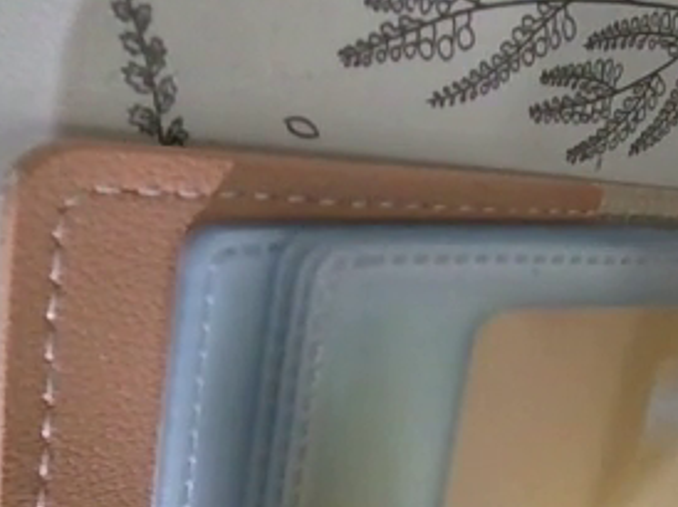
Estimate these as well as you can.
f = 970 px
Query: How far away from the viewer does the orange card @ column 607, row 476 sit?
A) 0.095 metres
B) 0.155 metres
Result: A) 0.095 metres
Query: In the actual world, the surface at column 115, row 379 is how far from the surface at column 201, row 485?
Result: 0.011 metres
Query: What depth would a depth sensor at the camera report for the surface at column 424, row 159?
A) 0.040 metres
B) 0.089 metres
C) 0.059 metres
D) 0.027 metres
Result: B) 0.089 metres
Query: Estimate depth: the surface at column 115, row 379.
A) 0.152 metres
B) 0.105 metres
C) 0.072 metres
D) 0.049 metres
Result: C) 0.072 metres
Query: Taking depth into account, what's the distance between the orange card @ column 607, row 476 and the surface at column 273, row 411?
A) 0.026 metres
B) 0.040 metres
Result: B) 0.040 metres
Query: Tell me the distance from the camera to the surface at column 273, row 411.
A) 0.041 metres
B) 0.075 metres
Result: B) 0.075 metres
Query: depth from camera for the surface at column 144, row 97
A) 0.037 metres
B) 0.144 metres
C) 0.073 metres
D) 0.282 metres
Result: C) 0.073 metres
